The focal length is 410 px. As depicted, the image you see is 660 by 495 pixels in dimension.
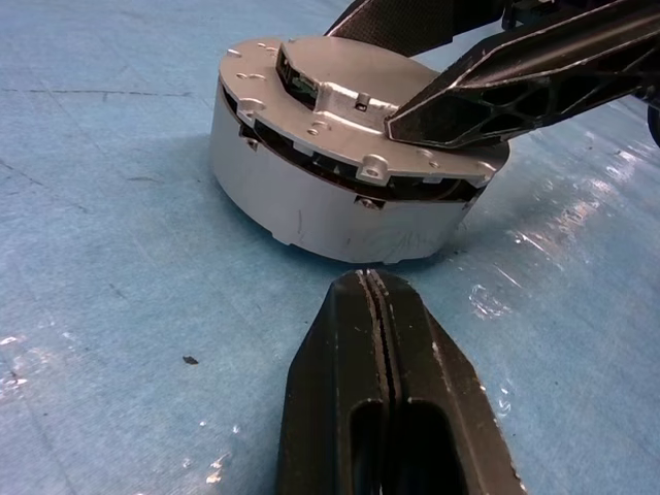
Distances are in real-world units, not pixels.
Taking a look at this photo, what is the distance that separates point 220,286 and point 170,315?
0.015m

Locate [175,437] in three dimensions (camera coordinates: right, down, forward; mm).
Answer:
(-30, 36, 77)

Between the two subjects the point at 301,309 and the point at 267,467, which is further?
the point at 301,309

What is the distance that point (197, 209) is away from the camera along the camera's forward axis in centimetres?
12.4

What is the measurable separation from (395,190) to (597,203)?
183 millimetres

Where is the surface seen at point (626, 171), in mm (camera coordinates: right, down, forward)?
(210, -57, 287)

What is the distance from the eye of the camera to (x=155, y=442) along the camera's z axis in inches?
2.96

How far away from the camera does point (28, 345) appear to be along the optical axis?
0.081m

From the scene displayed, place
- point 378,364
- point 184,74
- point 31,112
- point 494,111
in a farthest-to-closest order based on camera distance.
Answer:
point 184,74, point 31,112, point 494,111, point 378,364

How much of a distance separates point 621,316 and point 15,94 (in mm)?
236

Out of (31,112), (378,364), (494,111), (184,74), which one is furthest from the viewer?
(184,74)

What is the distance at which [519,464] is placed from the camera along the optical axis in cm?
9.7

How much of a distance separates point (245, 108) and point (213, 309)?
0.052 metres

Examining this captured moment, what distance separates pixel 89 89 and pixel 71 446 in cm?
13.4

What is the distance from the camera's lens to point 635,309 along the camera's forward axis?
164 mm

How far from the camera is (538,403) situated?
0.374 ft

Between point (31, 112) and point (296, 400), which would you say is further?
point (31, 112)

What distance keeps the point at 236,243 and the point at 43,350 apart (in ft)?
0.175

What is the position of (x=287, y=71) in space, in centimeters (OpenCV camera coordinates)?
(-1.3, -5.1, 11.6)

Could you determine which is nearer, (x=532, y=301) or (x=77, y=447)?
(x=77, y=447)

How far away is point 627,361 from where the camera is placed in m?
0.140

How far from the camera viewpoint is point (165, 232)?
11.4 cm

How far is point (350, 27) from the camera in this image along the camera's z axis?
140 millimetres
